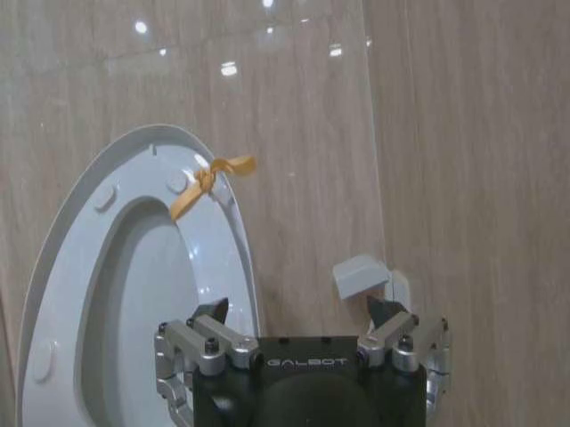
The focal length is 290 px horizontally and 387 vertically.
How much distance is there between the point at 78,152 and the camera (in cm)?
76.1

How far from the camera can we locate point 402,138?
0.584 meters

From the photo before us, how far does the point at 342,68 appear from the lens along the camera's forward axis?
75.2 centimetres

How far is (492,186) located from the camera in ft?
1.125

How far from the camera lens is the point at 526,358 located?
0.316 m

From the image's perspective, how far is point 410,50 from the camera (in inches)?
20.16

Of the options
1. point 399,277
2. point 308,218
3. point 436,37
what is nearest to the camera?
point 436,37

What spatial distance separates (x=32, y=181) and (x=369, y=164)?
91.0cm

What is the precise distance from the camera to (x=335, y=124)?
0.747 metres

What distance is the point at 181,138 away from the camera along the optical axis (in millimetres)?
476

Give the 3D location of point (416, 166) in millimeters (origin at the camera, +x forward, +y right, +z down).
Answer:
(535, 240, -68)

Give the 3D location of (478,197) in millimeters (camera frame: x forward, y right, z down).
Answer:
(370, 248, -16)

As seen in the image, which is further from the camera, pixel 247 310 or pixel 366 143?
pixel 366 143

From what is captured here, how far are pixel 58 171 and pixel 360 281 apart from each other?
2.679 ft

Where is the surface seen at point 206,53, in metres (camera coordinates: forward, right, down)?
(0.761, -0.221, -0.323)

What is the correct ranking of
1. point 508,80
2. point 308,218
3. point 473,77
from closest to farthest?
point 508,80, point 473,77, point 308,218

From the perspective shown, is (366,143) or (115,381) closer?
(115,381)

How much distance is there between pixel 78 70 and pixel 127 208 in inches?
20.83

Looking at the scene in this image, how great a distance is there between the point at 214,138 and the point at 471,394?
67.7 cm

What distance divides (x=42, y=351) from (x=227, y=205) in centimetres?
31.1

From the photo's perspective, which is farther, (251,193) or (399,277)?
(251,193)

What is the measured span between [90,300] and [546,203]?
1.928ft

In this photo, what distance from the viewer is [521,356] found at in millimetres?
324
